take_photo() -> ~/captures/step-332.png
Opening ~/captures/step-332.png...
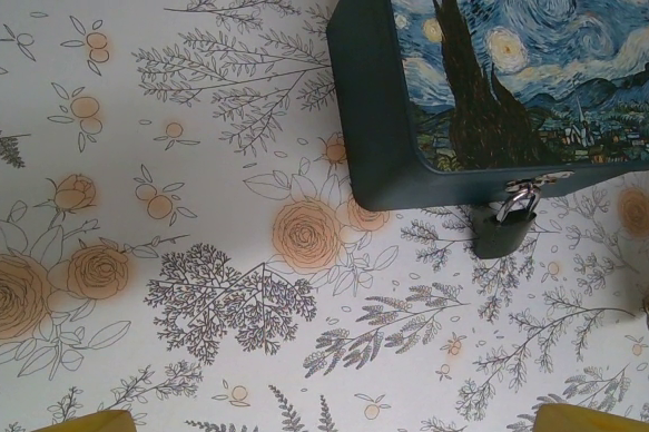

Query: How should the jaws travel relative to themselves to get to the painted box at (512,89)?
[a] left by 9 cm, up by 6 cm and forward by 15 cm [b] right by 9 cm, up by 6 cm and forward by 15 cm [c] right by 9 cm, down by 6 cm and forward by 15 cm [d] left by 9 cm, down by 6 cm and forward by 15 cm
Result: [b] right by 9 cm, up by 6 cm and forward by 15 cm
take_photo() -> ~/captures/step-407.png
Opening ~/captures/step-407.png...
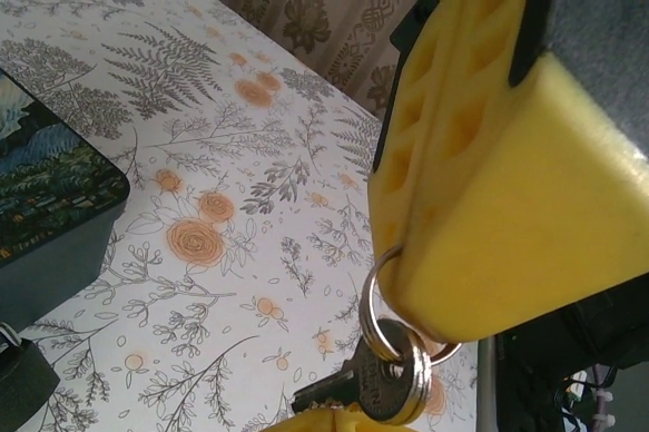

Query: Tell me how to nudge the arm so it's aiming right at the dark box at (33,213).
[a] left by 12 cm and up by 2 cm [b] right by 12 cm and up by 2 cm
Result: [a] left by 12 cm and up by 2 cm
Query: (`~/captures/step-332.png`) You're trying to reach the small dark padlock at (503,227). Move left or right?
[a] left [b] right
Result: [b] right
